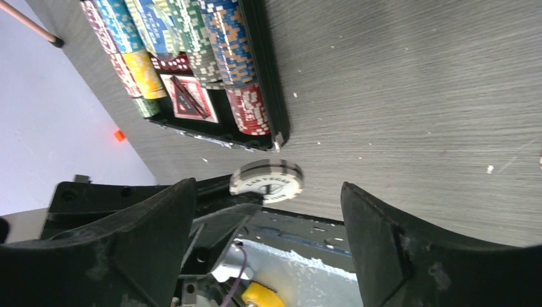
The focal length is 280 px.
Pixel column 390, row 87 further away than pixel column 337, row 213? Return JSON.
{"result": false}
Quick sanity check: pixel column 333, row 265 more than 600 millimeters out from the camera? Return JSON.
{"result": false}
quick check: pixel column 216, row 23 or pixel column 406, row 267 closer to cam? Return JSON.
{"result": "pixel column 406, row 267"}
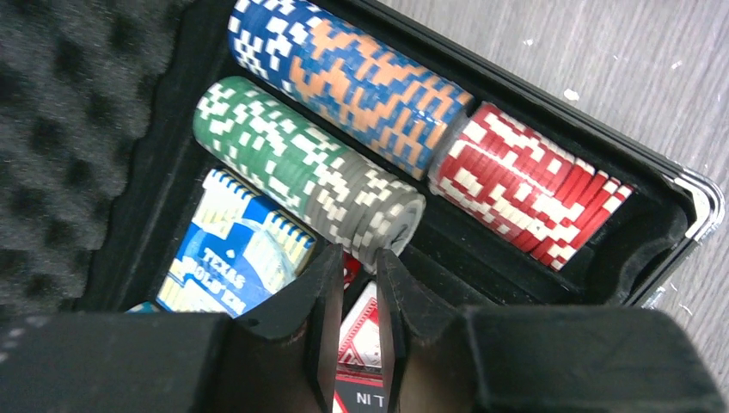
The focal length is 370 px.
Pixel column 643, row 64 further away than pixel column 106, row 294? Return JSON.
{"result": false}
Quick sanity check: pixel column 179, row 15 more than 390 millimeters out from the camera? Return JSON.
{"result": false}
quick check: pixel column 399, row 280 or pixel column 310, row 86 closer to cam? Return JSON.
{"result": "pixel column 399, row 280"}
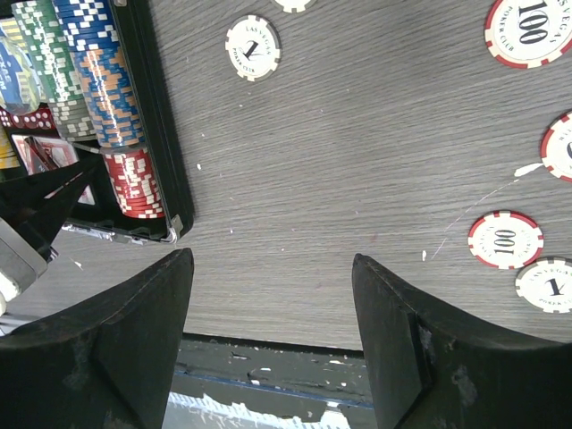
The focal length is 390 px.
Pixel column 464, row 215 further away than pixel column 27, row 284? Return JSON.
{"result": true}
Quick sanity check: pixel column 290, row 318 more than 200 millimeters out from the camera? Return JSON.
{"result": true}
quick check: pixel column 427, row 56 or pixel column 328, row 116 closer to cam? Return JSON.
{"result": "pixel column 427, row 56"}
